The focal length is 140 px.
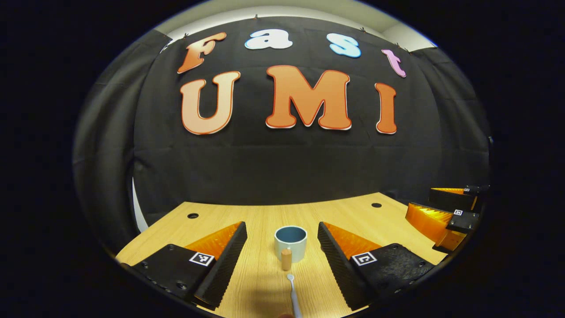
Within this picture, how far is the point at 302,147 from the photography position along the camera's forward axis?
0.57m

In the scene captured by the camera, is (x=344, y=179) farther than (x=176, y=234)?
Yes

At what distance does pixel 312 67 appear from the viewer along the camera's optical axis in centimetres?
48.5

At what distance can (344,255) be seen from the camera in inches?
2.68

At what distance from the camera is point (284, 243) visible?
250mm

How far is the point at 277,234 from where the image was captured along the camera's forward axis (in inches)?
11.67

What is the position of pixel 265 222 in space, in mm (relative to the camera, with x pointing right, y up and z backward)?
(-55, -254, -467)

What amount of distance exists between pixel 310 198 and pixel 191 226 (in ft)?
1.75

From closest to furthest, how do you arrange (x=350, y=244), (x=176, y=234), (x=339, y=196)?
(x=350, y=244), (x=176, y=234), (x=339, y=196)

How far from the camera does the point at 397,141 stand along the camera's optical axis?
559mm

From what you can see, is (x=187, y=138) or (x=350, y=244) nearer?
(x=350, y=244)

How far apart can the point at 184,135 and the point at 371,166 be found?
0.91 metres

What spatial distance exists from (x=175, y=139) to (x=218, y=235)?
64.2 cm

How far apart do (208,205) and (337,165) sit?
637mm

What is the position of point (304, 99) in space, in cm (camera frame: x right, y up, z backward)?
(9.6, 28.2, -51.5)

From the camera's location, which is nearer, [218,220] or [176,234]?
[176,234]

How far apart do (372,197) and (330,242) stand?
0.66m

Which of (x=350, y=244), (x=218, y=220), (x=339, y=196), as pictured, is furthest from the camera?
(x=339, y=196)

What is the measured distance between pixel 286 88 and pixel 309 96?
10.1 centimetres

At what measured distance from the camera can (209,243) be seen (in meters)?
0.08

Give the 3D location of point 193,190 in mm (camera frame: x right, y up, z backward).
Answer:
(-432, -165, -593)

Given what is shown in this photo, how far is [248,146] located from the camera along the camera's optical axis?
0.55m

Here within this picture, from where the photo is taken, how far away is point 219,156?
21.94 inches
